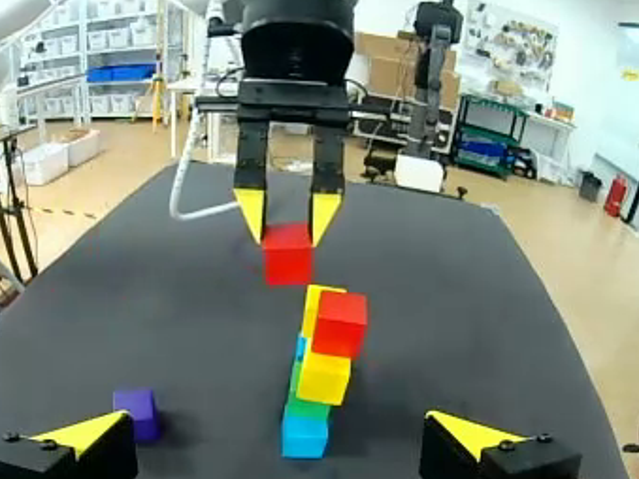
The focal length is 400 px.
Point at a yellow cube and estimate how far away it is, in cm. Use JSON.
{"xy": [325, 378], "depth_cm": 24.4}
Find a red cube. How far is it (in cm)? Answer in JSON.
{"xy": [287, 244], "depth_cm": 25.3}
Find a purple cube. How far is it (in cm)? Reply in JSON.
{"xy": [127, 400], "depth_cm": 27.1}
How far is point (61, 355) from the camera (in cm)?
33.5
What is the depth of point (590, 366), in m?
1.435
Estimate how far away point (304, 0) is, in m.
0.183
